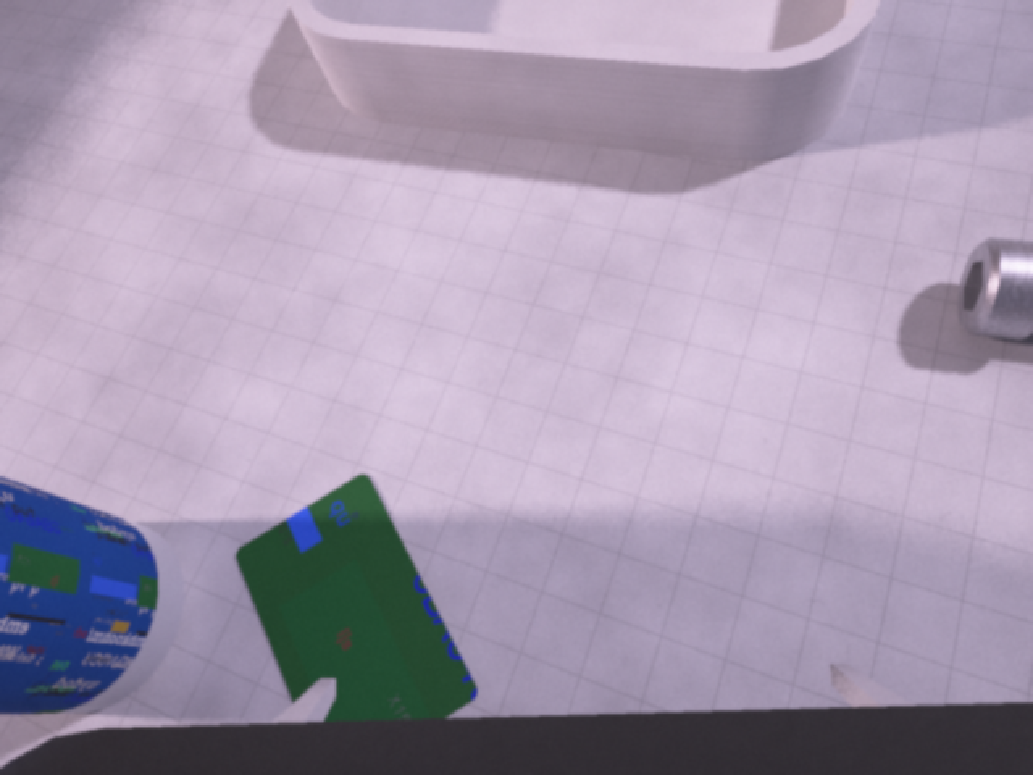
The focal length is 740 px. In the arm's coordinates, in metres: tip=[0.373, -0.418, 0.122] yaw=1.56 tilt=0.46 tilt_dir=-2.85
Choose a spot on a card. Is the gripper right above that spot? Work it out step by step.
Card: pixel (354, 611)
Where the gripper would land: (606, 687)
Error right in the picture ≈ -0.080 m
Error up in the picture ≈ 0.027 m
Picture right, in the arm's axes = (cos(yaw), sin(yaw)) = (cos(1.56), sin(1.56)) = (0.011, 1.000)
Picture up, in the arm's axes = (-sin(yaw), cos(yaw)) = (-1.000, 0.011)
Move = error right × picture right + error up × picture up = -0.080 × (0.011, 1.000) + 0.027 × (-1.000, 0.011) = (-0.028, -0.080) m
Target = tip + move = (0.373, -0.418) + (-0.028, -0.080) = (0.345, -0.498) m
Length of the move = √((-0.028)² + (-0.080)²) = 0.085 m
Lined up (within 0.02 m)? 0.085 ≥ 0.02, so no
